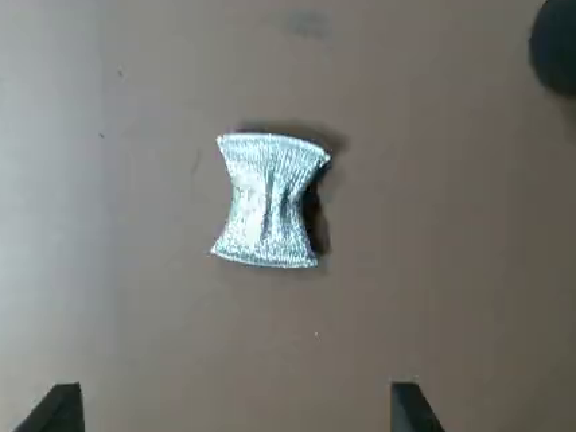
Question: How far is the silver sponge cloth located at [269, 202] beyond where the jaws currently end, along the gripper axis?
Answer: 29.5 centimeters in the pointing direction.

Question: Is the silver sponge cloth left or right of the gripper, and by how much?
Answer: 0.8 centimeters to the right, more or less.

Question: Would the jaws have to travel up or down in the wrist-cam image to be aimed directly at the silver sponge cloth?
Answer: It's up.

